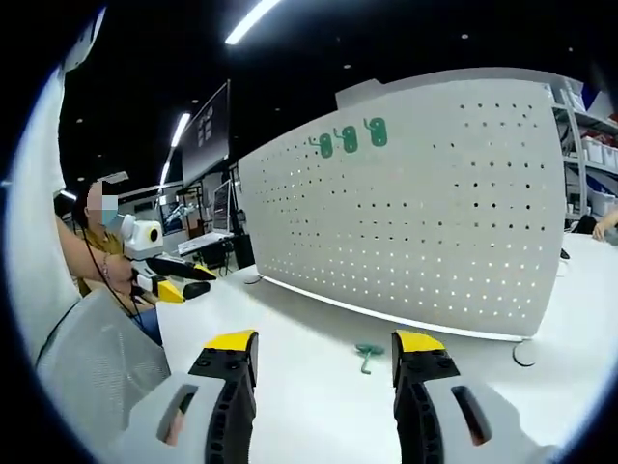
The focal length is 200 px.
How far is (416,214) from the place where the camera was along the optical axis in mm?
263

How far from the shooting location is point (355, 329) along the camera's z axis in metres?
0.331

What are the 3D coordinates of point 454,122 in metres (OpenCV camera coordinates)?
(0.171, -0.147, 0.188)

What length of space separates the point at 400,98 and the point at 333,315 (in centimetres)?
39.6

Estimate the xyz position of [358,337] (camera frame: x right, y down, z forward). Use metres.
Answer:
(0.064, 0.167, 0.307)

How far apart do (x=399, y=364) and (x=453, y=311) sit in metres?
0.243

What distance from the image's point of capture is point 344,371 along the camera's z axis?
238 mm

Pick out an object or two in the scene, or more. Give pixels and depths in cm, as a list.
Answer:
- small green hook assembly (369, 355): 25.6 cm

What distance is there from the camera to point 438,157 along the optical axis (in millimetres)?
219

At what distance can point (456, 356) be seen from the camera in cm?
20.8

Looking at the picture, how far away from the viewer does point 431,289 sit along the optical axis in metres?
0.271

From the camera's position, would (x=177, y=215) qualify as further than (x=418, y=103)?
Yes

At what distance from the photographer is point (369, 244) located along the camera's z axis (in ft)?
1.081

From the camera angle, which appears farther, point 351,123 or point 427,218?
point 351,123

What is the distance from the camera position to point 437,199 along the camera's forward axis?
236 mm

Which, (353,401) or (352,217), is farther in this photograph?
(352,217)

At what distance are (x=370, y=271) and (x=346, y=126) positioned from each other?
0.247 meters
